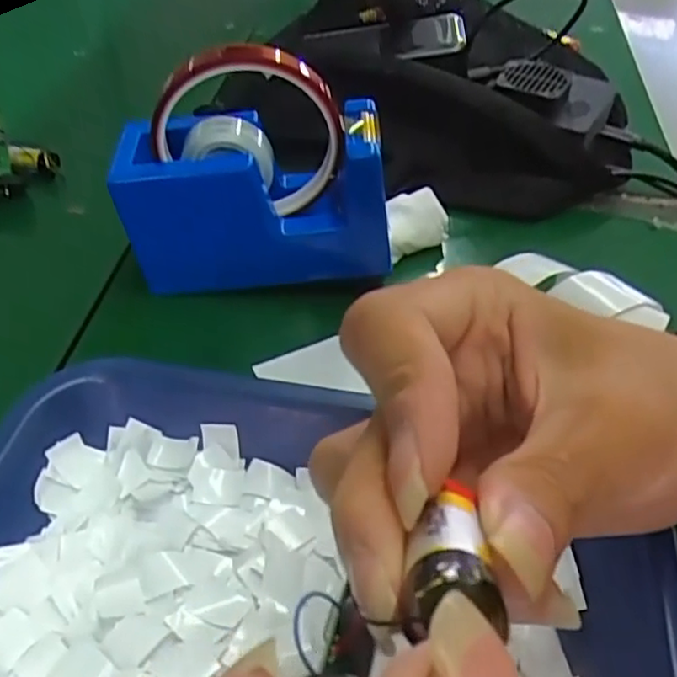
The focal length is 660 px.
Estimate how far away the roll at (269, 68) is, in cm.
30.5
